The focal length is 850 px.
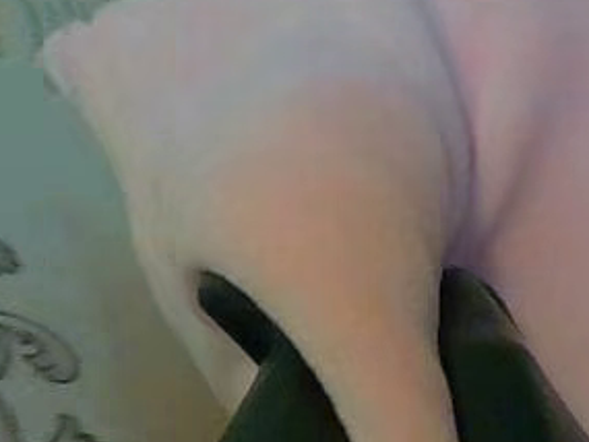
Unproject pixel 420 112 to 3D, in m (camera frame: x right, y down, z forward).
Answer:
(0.015, -0.013, 0.100)

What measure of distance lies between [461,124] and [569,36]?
32mm

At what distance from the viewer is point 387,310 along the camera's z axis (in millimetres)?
67

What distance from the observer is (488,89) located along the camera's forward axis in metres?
0.12

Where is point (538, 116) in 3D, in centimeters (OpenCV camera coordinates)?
(3.3, -1.4, 11.5)

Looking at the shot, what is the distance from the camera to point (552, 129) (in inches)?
4.53

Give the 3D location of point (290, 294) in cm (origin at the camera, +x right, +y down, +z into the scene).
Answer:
(0.0, 0.6, 6.9)

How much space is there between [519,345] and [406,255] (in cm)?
1.3

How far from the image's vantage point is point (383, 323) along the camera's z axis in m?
0.07

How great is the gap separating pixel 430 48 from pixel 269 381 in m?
0.06

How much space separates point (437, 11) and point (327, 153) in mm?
52

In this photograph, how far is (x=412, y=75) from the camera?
0.350 feet

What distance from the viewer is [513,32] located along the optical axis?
0.402 feet

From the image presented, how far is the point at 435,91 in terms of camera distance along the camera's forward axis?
10.7cm

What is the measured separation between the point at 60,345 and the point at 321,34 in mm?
146

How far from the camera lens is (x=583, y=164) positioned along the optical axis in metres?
0.11

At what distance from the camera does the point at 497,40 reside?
4.76 inches
